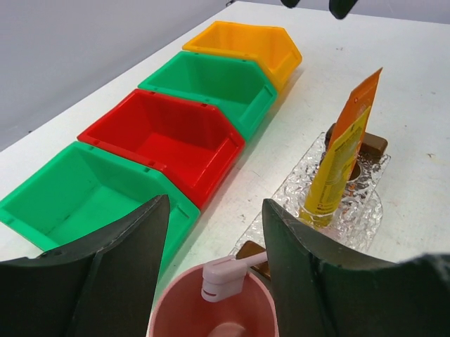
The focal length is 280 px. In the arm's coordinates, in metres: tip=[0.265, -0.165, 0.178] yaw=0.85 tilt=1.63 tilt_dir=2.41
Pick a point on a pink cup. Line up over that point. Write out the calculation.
Pink cup: at (181, 314)
Going straight down, the gripper lands at: (239, 303)
Gap right in the image ~ -0.037 m
Gap up in the image ~ -0.030 m
Image right, in the arm's axes = (cos(yaw), sin(yaw)) = (cos(0.85), sin(0.85)) = (0.660, 0.751)
Image up, in the arm's axes = (-sin(yaw), cos(yaw)) = (-0.751, 0.660)
Move = gap right * image right + gap up * image up = -0.037 * (0.660, 0.751) + (-0.030) * (-0.751, 0.660) = (-0.002, -0.048) m
Goal = tip + move = (0.265, -0.165) + (-0.002, -0.048) = (0.263, -0.213) m
Length of the move = sqrt((-0.002)**2 + (-0.048)**2) = 0.048 m
Lined up to begin with (within 0.02 m)? 0.048 >= 0.02, so no
